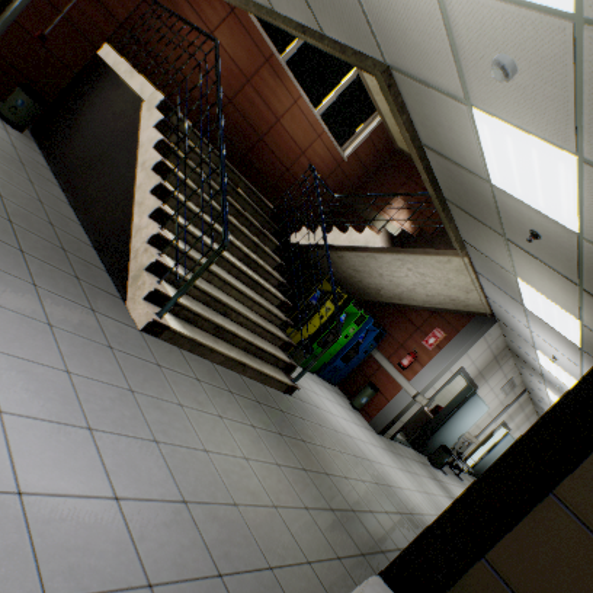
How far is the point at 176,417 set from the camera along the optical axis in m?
3.63

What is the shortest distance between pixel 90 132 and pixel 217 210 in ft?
7.22

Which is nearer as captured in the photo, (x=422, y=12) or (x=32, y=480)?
(x=32, y=480)

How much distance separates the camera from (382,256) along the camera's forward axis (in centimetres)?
786

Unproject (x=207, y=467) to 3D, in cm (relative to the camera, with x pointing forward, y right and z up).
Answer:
(335, -63, -124)

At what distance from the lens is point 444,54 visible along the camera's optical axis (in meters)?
3.35

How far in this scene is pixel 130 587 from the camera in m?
2.05

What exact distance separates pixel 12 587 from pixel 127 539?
23.8 inches

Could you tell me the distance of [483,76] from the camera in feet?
10.4

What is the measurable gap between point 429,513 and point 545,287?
407 cm

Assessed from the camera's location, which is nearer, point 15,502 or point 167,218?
point 15,502

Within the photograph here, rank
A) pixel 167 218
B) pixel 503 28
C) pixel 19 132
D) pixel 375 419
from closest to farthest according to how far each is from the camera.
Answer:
pixel 503 28
pixel 167 218
pixel 19 132
pixel 375 419

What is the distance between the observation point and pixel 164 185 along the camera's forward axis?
5.40m

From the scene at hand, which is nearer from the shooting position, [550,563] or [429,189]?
[550,563]

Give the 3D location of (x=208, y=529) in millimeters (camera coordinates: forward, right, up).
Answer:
(2771, -520, -1416)

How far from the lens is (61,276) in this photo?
167 inches

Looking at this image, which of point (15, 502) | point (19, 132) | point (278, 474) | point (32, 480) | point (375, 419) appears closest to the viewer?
point (15, 502)

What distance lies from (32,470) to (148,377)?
1632mm

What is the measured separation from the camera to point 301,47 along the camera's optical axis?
936 cm

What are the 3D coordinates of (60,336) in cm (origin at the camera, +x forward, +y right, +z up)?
(340, -162, -30)

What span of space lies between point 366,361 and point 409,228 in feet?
10.7

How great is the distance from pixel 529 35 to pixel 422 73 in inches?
54.0

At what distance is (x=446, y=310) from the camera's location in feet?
30.3
